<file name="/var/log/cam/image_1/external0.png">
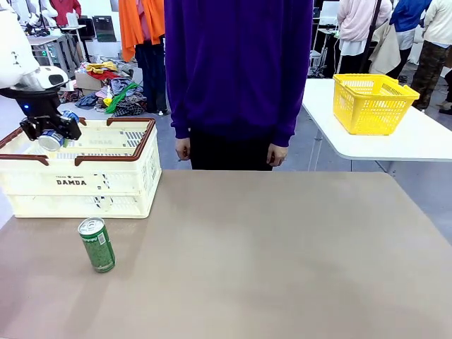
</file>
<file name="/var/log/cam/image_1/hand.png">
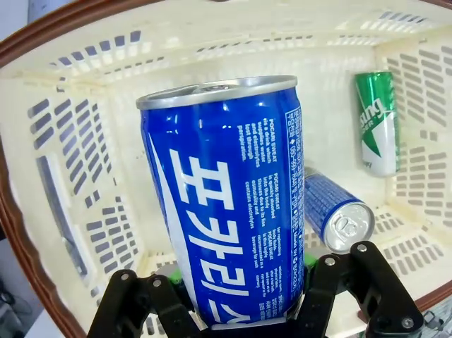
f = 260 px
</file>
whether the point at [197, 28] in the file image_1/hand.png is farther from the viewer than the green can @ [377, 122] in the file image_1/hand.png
No.
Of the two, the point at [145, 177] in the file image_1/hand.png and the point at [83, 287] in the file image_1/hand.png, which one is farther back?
point at [145, 177] in the file image_1/hand.png
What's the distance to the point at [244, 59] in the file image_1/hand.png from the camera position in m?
0.285
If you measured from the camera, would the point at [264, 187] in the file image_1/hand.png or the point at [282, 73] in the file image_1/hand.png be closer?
point at [264, 187] in the file image_1/hand.png
